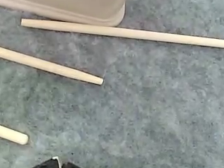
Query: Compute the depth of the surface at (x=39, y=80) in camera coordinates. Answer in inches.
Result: approx. 7.3in
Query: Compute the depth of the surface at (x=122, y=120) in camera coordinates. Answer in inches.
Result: approx. 7.5in
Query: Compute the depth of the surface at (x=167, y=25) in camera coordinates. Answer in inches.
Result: approx. 8.9in
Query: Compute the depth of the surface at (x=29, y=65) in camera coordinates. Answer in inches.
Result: approx. 7.3in
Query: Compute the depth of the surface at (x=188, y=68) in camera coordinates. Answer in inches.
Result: approx. 8.6in
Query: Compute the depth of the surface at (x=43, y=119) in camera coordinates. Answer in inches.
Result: approx. 6.9in
